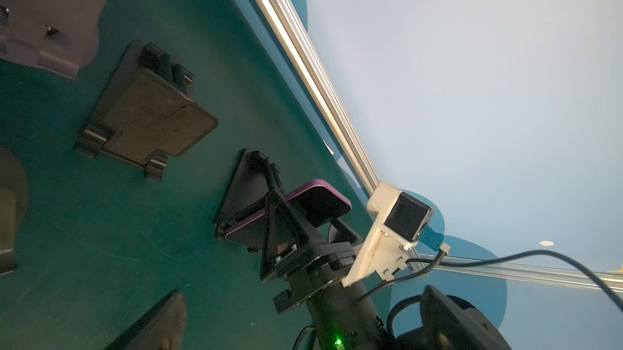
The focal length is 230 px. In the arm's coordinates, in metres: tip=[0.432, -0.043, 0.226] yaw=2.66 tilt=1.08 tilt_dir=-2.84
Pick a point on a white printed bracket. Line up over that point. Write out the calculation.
White printed bracket: at (378, 246)
Going straight down, the gripper lands at: (116, 254)
Offset right in the image ~ 0.119 m
Offset up in the image ~ 0.008 m
Image right, in the arm's axes = (cos(yaw), sin(yaw)) = (cos(2.66), sin(2.66)) = (-0.886, 0.463)
Image up, in the arm's axes = (-sin(yaw), cos(yaw)) = (-0.463, -0.886)
Move = offset right * image right + offset up * image up = 0.119 * (-0.886, 0.463) + 0.008 * (-0.463, -0.886) = (-0.109, 0.048) m
Target = tip + move = (0.432, -0.043) + (-0.109, 0.048) = (0.323, 0.005) m
Distance to move = sqrt((-0.109)**2 + 0.048**2) = 0.119 m
Lined up already (within 0.02 m)? 0.119 >= 0.02, so no
